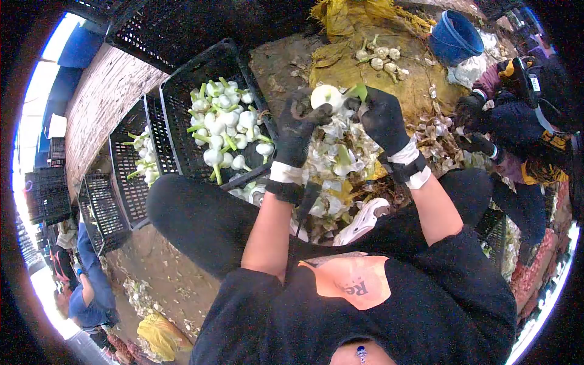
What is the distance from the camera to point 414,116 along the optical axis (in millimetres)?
649

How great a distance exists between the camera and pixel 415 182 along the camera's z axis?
26.0cm

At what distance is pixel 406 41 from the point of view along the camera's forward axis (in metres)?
0.613

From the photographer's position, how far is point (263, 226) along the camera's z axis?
1.017 ft

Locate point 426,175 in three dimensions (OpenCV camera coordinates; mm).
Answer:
(212, -6, 248)

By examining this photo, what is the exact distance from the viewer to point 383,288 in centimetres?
19.6

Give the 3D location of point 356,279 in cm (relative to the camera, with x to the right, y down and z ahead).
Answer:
(9.0, 14.6, 23.3)

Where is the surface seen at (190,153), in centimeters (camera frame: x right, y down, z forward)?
(-35.9, -8.7, 57.2)

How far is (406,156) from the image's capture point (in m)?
0.254

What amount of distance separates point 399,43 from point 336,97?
747 millimetres

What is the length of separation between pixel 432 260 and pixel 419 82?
0.770 m

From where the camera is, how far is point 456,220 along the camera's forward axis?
23.4 centimetres

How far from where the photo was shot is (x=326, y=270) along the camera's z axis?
26.3 cm

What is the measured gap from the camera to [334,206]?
619 millimetres
